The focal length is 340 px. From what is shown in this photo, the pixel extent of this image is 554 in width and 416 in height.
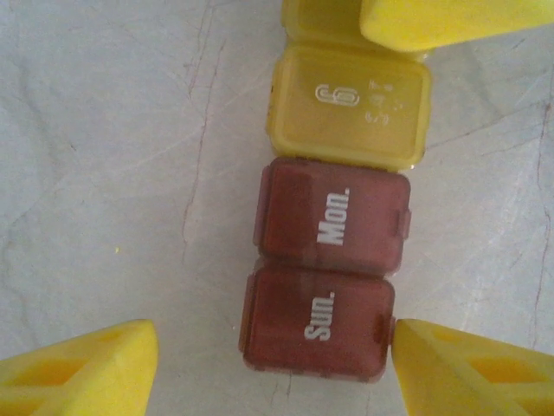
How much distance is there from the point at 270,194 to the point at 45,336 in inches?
3.59

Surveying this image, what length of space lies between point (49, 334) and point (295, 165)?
0.099 metres

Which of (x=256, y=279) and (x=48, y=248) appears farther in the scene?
(x=48, y=248)

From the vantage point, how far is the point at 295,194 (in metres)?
0.087

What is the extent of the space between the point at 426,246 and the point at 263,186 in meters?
0.061

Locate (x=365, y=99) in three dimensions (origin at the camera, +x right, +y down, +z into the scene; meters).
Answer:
(0.024, -0.028, 0.087)

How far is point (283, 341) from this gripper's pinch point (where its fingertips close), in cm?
0.4

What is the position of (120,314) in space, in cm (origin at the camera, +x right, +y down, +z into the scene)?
(-5.0, 3.5, 11.2)

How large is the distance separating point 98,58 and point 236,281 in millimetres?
86

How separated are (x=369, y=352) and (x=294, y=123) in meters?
0.063

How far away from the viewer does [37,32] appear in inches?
4.34

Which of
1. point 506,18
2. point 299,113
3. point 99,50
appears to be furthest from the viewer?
point 99,50

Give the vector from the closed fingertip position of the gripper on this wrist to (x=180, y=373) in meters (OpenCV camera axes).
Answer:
(-0.031, 0.019, 0.020)

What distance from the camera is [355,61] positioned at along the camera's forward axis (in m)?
0.087

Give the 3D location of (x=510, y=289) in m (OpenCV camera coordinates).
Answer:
(0.080, 0.027, 0.113)

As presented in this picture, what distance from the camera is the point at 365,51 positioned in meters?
0.087

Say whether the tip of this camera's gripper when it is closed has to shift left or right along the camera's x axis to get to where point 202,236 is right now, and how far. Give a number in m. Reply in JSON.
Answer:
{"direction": "left", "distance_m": 0.024}

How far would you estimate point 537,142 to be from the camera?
113mm

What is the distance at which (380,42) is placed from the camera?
0.078 metres

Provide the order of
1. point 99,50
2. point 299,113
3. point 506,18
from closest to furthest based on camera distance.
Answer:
point 506,18 < point 299,113 < point 99,50

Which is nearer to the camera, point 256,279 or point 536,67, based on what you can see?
point 256,279

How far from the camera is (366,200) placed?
0.088 m

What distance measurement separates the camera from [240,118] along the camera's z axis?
0.365ft

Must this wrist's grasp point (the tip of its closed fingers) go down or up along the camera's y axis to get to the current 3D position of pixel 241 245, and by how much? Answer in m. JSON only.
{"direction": "up", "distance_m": 0.023}

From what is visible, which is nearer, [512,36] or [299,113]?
[299,113]

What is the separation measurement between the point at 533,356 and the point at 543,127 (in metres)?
0.082

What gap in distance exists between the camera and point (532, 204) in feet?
0.371
